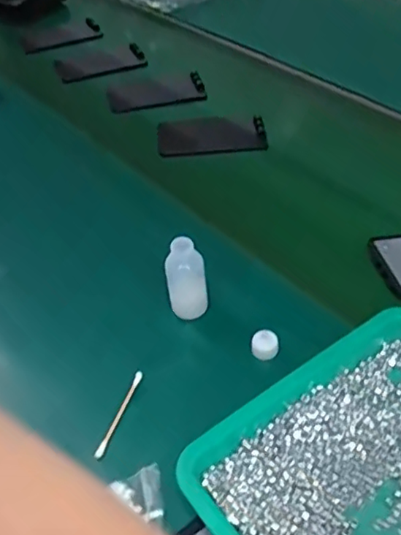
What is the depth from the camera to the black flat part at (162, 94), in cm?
76.5
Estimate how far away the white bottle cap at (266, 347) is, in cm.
44.2
